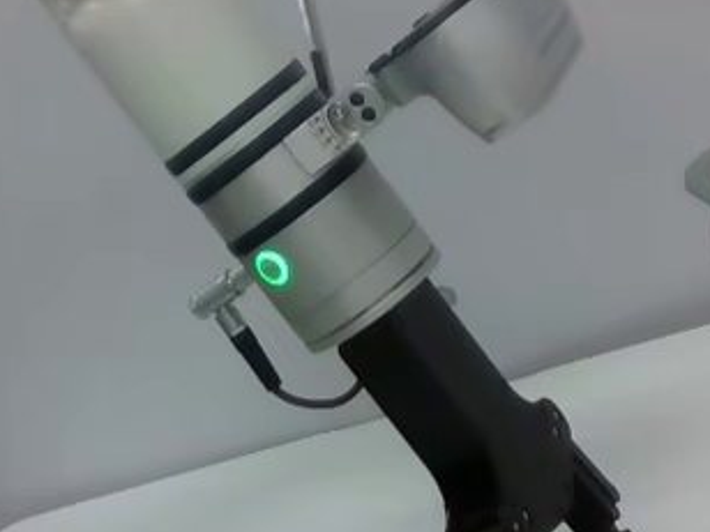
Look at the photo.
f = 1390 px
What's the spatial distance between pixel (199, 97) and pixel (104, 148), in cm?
roughly 28.6 cm
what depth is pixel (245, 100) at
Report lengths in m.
It's roughly 0.437 m from the lens.
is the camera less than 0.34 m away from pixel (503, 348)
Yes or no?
No
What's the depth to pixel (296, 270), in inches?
Approximately 17.6 in.
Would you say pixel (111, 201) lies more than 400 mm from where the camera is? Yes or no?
Yes
